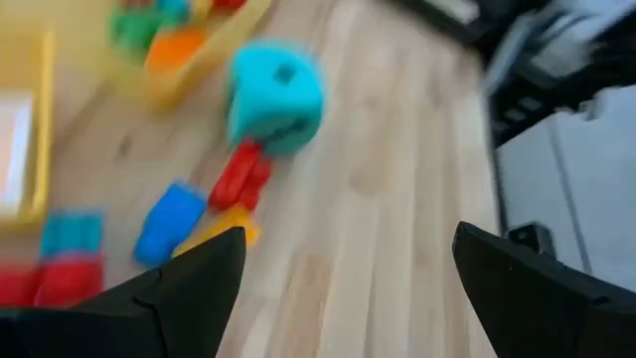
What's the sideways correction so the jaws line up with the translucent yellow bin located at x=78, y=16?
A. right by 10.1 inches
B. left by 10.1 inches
B.

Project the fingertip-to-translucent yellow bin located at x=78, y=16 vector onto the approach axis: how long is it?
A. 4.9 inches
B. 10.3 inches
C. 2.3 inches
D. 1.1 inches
B.

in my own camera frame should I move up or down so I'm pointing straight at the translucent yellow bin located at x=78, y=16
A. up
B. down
A.

